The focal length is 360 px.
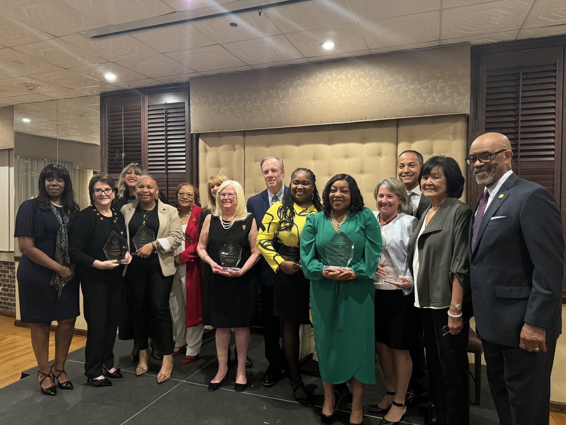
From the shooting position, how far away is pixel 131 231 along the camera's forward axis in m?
2.75

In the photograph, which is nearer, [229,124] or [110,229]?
[110,229]

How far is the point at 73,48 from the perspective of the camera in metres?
3.28

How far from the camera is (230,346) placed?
3402mm

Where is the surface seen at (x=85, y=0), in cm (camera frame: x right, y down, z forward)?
(-136, -146, 247)

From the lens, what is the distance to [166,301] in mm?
2787

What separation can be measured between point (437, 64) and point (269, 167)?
1.83m

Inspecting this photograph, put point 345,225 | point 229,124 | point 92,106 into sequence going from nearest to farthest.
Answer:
1. point 345,225
2. point 229,124
3. point 92,106

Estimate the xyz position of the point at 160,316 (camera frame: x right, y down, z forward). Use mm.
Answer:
(-942, 797, 2754)

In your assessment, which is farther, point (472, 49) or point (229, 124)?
point (229, 124)

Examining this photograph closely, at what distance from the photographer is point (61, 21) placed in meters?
2.77

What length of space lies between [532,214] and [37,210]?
2.95 meters

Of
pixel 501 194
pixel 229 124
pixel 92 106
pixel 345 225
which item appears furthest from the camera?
pixel 92 106

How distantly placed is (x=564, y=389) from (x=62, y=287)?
4040 mm

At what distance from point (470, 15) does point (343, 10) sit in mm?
957

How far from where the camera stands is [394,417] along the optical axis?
2.13 m

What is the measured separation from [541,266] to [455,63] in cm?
232

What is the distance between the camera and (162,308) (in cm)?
276

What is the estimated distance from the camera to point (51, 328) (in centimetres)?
521

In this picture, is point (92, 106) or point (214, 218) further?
point (92, 106)

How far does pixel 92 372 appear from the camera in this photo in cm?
268

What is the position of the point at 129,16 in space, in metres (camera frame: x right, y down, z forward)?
(-1.16, -1.48, 2.70)

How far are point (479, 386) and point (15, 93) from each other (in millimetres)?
6097
